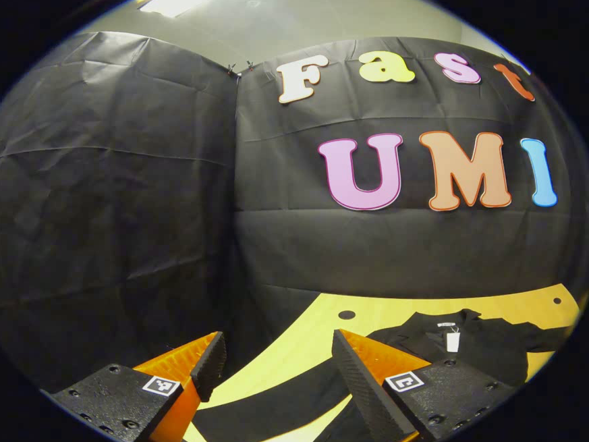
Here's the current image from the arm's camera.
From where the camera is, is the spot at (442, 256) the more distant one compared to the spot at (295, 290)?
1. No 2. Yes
1.
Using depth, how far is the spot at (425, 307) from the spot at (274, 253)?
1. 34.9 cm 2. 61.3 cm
2.
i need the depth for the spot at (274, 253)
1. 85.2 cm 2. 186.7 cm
1.
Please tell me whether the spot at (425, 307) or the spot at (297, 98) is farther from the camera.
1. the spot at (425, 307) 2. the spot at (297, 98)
2.
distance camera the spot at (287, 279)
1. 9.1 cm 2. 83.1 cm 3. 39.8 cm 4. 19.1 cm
2.
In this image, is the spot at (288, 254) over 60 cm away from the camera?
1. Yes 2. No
1.
